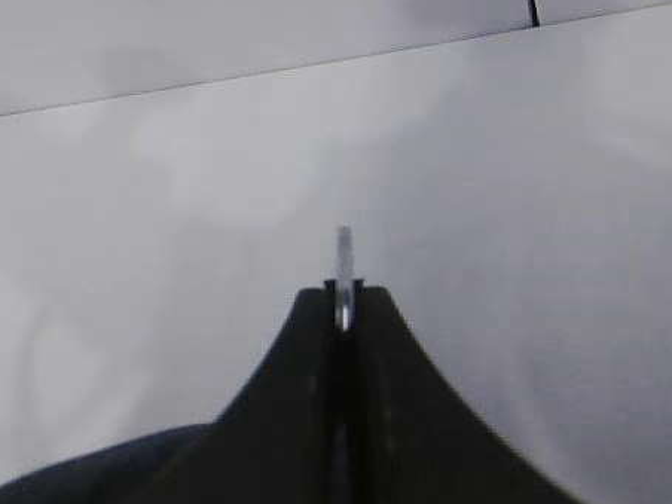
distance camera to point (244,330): 33.8 centimetres.
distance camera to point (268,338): 33.2 centimetres.
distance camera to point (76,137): 44.0 centimetres.
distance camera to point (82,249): 39.8 centimetres.
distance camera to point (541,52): 34.1 centimetres.
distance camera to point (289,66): 39.9 centimetres.
